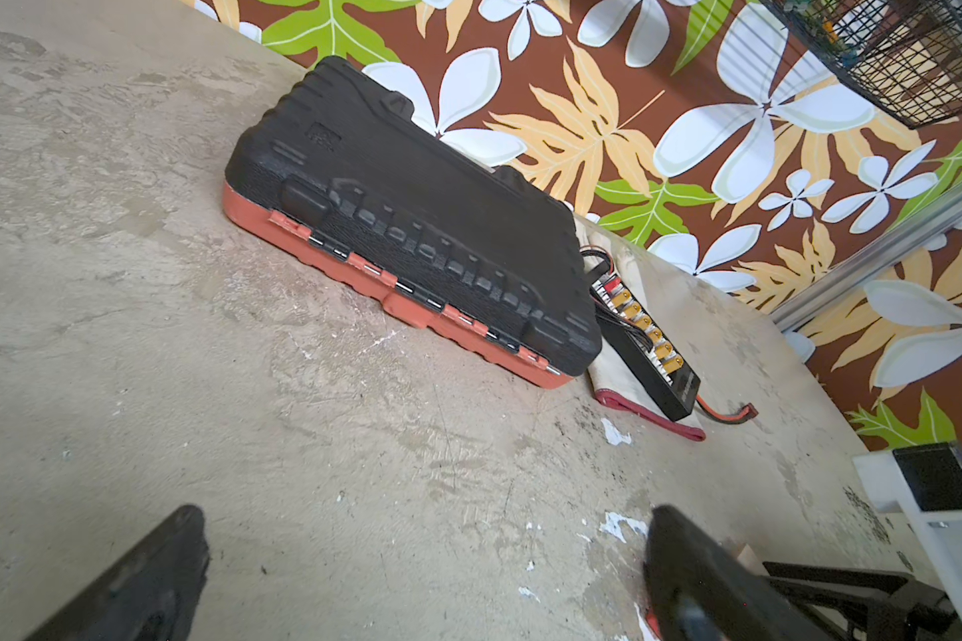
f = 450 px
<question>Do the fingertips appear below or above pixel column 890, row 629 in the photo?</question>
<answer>Above</answer>
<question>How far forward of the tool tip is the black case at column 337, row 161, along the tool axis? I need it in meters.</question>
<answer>Roughly 0.219 m</answer>
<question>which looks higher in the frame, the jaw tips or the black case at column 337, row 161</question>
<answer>The black case at column 337, row 161</answer>
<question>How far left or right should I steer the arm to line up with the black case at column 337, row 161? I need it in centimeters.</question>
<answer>5.1 cm to the left</answer>
